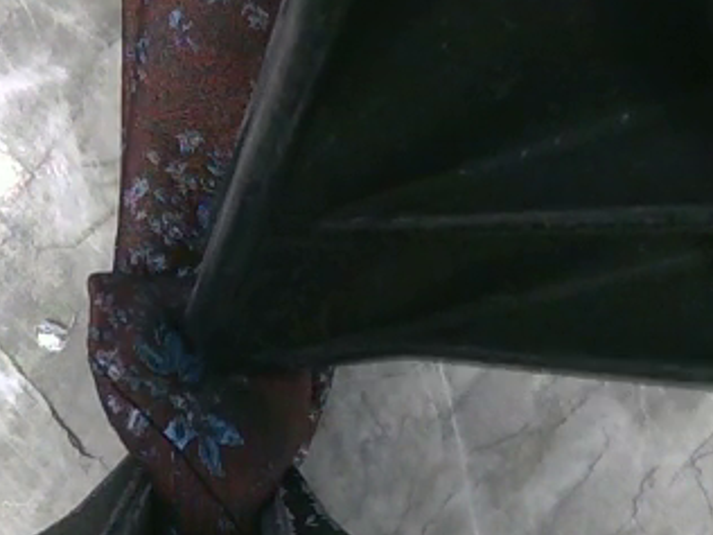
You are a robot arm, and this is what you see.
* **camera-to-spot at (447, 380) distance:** 15.9 cm.
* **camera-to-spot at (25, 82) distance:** 13.8 cm.
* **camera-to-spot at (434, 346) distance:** 11.2 cm.
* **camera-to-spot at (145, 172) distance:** 13.2 cm.
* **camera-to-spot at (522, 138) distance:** 9.0 cm.
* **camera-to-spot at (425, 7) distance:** 7.7 cm.
